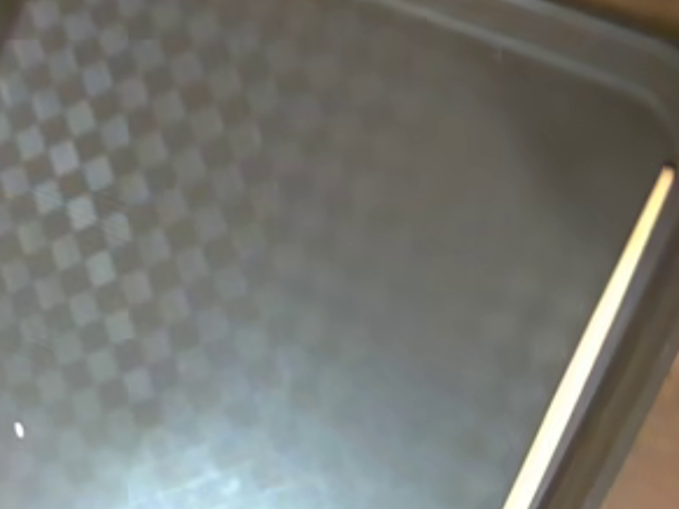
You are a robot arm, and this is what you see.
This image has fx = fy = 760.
Input: Depth of the spot at 467,335 from the viewer, in inches?
Output: ~10.9 in.
Input: How far does the spot at 647,416 lie from the point of view of this shot, in inches?
Output: ~10.5 in.
Input: What distance separates the spot at 451,36 from the camera, in inches?
Output: ~11.4 in.
Input: In this picture, how far from the camera is the spot at 423,169, in inches?
Output: ~11.3 in.
Input: How far is the spot at 257,372 from where the picture was taken, in inches?
Output: ~11.4 in.
Input: I'd like the distance from the camera to the spot at 332,281. Report lengths in inches.
Output: ~11.3 in.
